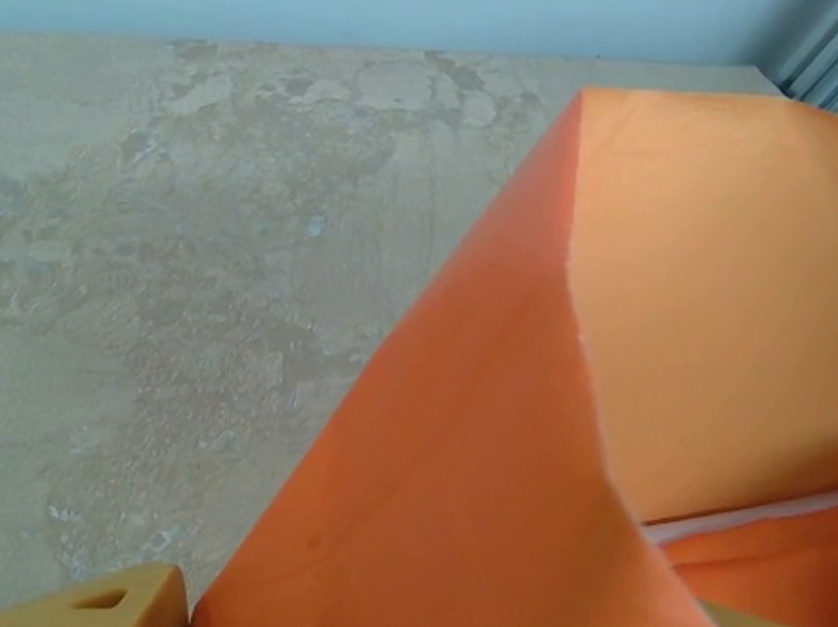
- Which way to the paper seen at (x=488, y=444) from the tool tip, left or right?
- Easy: right.
